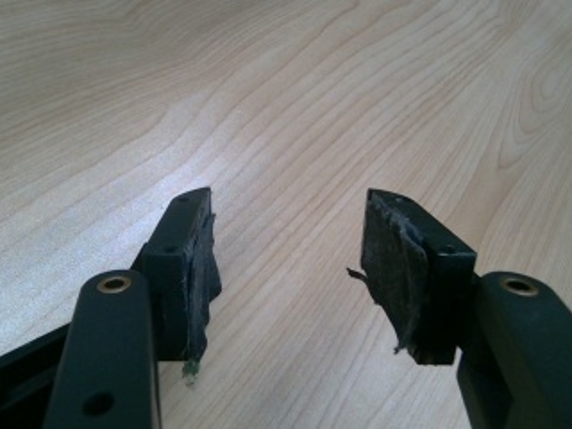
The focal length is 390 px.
larger camera distance the spot at (25, 292) or the wooden table at (49, 88) = The wooden table at (49, 88)
the spot at (111, 254) observed depth = 4.8 inches
closer to viewer the spot at (90, 50) vs the spot at (50, 226) = The spot at (50, 226)
range to the spot at (412, 163) = 8.0 inches
